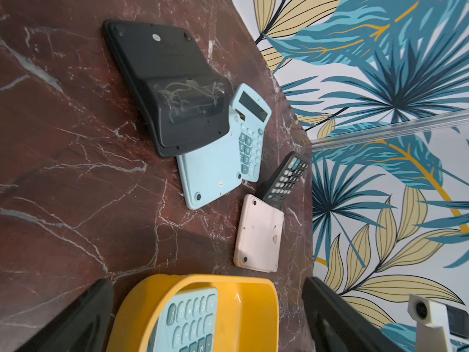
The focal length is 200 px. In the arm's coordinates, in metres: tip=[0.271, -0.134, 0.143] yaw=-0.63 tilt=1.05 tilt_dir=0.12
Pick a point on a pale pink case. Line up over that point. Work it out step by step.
Pale pink case: at (260, 228)
Where the gripper would land: (89, 250)
Gap right in the image ≈ 0.282 m
Gap up in the image ≈ -0.002 m
Image right, in the arm's axes = (cos(yaw), sin(yaw)) = (cos(-0.63), sin(-0.63)) = (0.808, -0.589)
Image up, in the arm's axes = (-sin(yaw), cos(yaw)) = (0.589, 0.808)
Move = gap right × image right + gap up × image up = 0.282 × (0.808, -0.589) + (-0.002) × (0.589, 0.808) = (0.227, -0.168) m
Target = tip + move = (0.271, -0.134) + (0.227, -0.168) = (0.498, -0.302) m
Distance to move = √(0.227² + (-0.168)²) = 0.282 m
Lined up already (within 0.02 m)? 0.282 ≥ 0.02, so no
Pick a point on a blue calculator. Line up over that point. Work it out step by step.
Blue calculator: at (210, 166)
Where the gripper would land: (89, 250)
Gap right in the image ≈ 0.136 m
Gap up in the image ≈ 0.087 m
Image right, in the arm's axes = (cos(yaw), sin(yaw)) = (cos(-0.63), sin(-0.63)) = (0.808, -0.589)
Image up, in the arm's axes = (-sin(yaw), cos(yaw)) = (0.589, 0.808)
Move = gap right × image right + gap up × image up = 0.136 × (0.808, -0.589) + 0.087 × (0.589, 0.808) = (0.161, -0.010) m
Target = tip + move = (0.271, -0.134) + (0.161, -0.010) = (0.432, -0.144) m
Distance to move = √(0.161² + (-0.010)²) = 0.161 m
Lined up already (within 0.02 m)? 0.161 ≥ 0.02, so no
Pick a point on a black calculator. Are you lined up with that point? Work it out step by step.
Black calculator: at (276, 189)
Where the gripper would land: (89, 250)
Gap right in the image ≈ 0.336 m
Gap up in the image ≈ 0.070 m
Image right, in the arm's axes = (cos(yaw), sin(yaw)) = (cos(-0.63), sin(-0.63)) = (0.808, -0.589)
Image up, in the arm's axes = (-sin(yaw), cos(yaw)) = (0.589, 0.808)
Move = gap right × image right + gap up × image up = 0.336 × (0.808, -0.589) + 0.070 × (0.589, 0.808) = (0.313, -0.141) m
Target = tip + move = (0.271, -0.134) + (0.313, -0.141) = (0.584, -0.275) m
Distance to move = √(0.313² + (-0.141)²) = 0.343 m
Lined up (within 0.02 m)? 0.343 ≥ 0.02, so no
